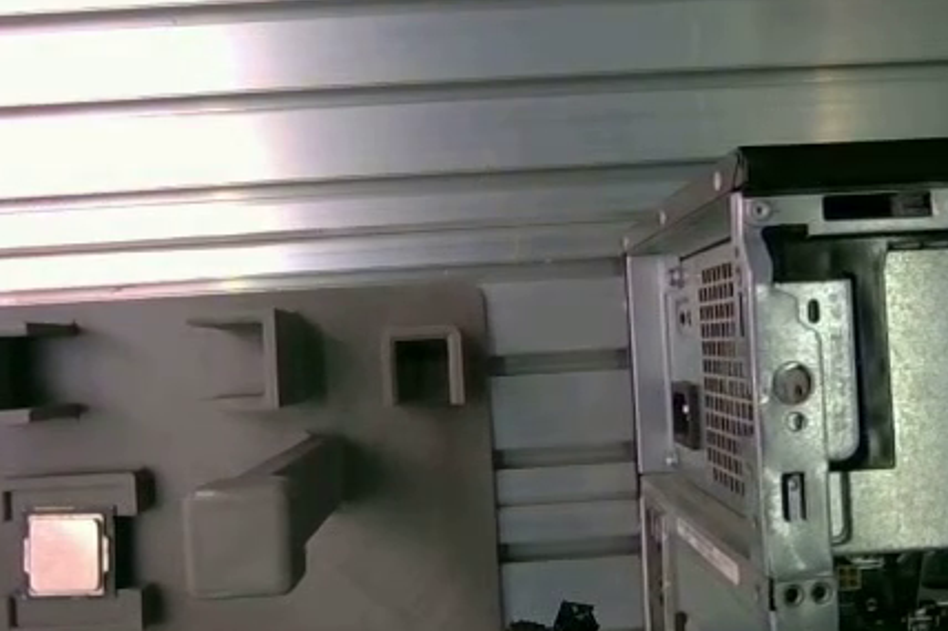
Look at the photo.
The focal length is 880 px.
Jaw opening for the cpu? 1.3 in.
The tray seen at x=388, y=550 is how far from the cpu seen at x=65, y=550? 5.1 in.
